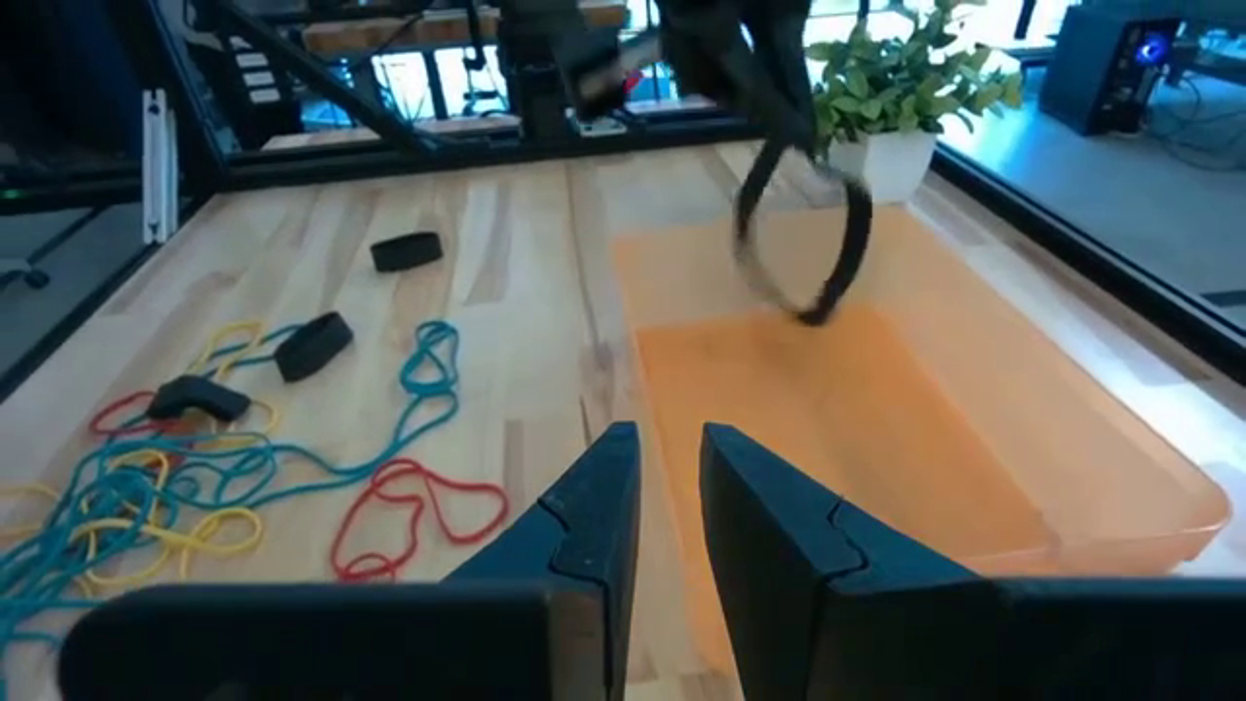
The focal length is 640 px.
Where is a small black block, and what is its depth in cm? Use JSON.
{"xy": [322, 337], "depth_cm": 40.5}
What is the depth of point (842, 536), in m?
0.068
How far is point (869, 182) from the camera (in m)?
0.529
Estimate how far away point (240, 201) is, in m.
0.649
